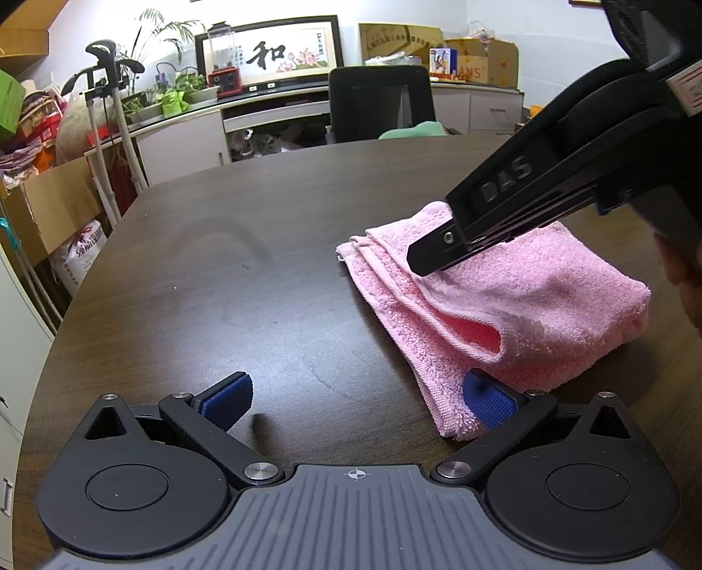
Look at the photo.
<question>Has the folded pink towel near column 526, row 307 got more than 8 cm of space between it and the camera? Yes or no?</question>
<answer>yes</answer>
<question>Check if the dark wooden table near column 228, row 272 is closer to camera than the point at column 254, row 58. Yes or no?</question>
<answer>yes</answer>
<question>For this image, determine the depth of the point at column 136, row 170. Reply in plain English.</question>
<answer>Somewhere near 96.8 cm.</answer>
<question>What distance is there between the folded pink towel near column 526, row 307 and the point at column 136, row 170? Reply in plain English.</question>
<answer>Somewhere around 133.2 cm.</answer>
